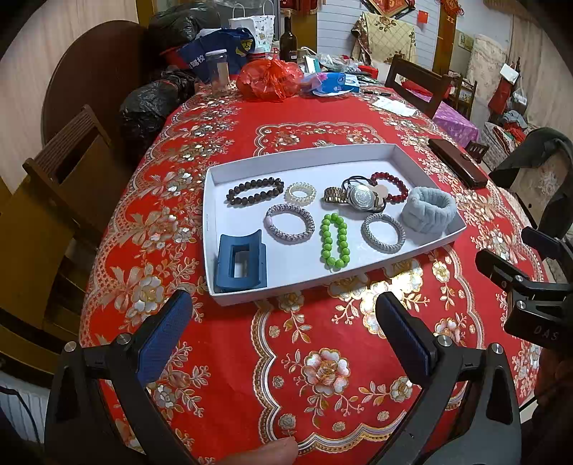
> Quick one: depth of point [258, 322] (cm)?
21.0 centimetres
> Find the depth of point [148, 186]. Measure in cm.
35.4 centimetres
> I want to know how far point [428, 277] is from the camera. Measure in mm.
229 millimetres
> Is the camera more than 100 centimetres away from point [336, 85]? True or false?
false
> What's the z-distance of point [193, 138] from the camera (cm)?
45.0 centimetres
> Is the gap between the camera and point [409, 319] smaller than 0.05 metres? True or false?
false
